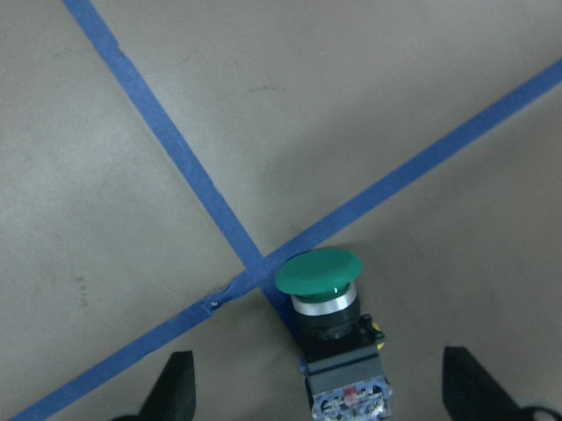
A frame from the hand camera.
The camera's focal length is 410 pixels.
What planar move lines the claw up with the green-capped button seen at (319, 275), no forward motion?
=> right by 0.3 centimeters / up by 2.9 centimeters
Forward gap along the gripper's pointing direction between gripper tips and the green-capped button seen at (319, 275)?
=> 1.6 centimeters
